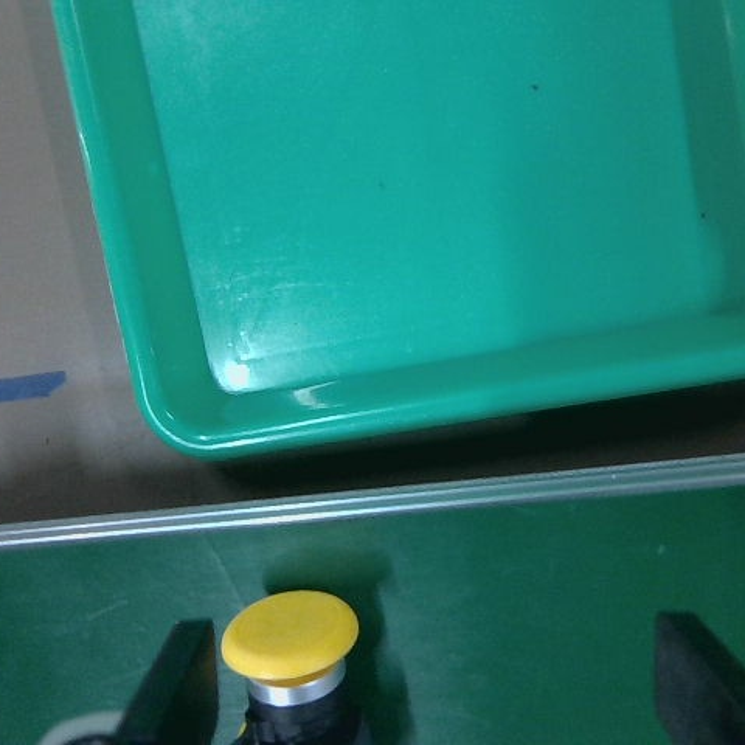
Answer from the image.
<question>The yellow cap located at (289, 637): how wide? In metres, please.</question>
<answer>~0.039 metres</answer>
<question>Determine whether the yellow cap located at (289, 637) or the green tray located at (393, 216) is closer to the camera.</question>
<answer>the yellow cap</answer>
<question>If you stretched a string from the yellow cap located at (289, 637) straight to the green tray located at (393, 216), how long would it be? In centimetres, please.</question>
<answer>~15.2 centimetres</answer>
